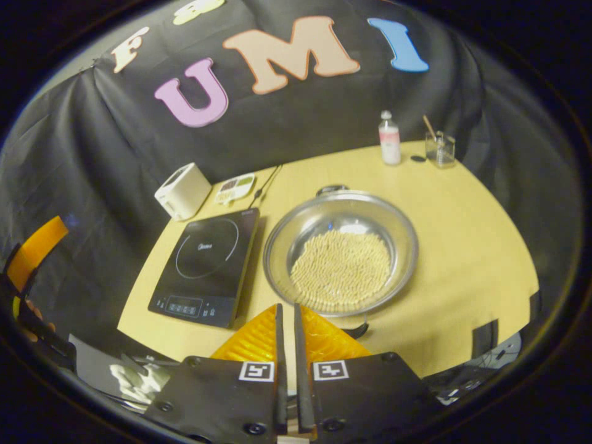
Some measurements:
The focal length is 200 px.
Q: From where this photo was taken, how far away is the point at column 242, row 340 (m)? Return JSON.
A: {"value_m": 0.088}
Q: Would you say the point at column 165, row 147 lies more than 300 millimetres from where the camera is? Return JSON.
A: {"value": true}
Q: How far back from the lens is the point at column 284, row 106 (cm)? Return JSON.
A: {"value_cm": 56.4}
